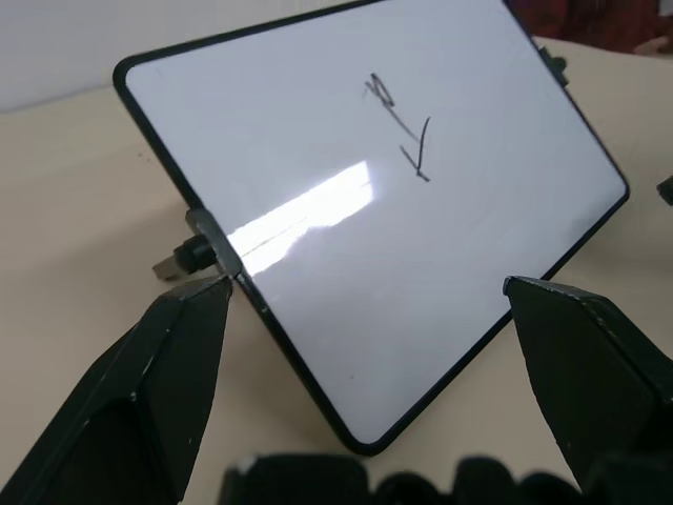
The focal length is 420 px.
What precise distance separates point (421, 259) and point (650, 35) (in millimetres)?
1152

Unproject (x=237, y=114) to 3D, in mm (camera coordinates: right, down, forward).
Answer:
(-46, -65, 192)

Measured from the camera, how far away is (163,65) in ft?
0.604

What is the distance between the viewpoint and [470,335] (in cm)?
20.8

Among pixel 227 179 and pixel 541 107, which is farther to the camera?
pixel 541 107

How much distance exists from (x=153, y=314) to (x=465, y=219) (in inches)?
7.49

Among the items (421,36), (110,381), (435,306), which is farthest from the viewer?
(421,36)

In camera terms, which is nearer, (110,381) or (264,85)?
(110,381)

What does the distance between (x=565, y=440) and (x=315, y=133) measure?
169 millimetres

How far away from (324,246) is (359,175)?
0.044m

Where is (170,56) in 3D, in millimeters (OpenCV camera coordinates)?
(-75, -90, 187)

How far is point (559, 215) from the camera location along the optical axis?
263 millimetres

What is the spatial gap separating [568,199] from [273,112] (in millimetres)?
198

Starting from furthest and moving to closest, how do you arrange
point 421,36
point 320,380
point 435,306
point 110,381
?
point 421,36 > point 435,306 > point 320,380 > point 110,381

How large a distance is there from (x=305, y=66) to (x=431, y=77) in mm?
83

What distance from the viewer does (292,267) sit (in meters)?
0.181

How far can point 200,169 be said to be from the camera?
177mm

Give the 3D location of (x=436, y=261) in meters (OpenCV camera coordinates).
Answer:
(0.052, 0.003, 0.213)

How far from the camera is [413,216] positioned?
21.6 cm

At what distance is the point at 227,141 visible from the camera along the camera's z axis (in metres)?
0.186

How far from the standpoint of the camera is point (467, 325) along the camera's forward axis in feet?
0.686

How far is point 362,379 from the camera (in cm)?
17.9

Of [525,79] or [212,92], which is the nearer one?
[212,92]
